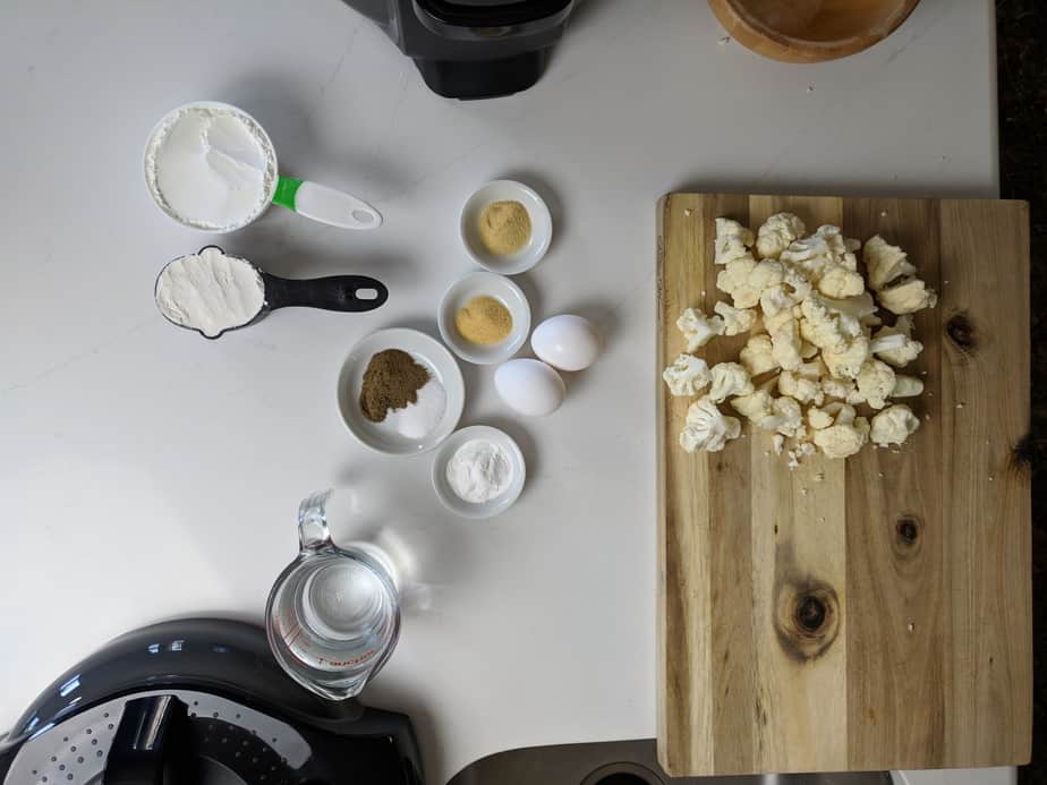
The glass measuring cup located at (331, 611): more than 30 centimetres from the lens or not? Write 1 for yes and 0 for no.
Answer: 1
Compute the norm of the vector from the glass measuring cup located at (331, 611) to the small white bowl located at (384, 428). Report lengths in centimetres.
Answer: 14.4 centimetres
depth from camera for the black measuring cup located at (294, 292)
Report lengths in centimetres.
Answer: 72.4 centimetres
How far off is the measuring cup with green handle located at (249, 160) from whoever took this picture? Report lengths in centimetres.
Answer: 72.4 centimetres
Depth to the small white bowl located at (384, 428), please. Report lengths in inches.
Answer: 29.8 inches
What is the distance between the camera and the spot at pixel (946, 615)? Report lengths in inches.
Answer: 29.5 inches
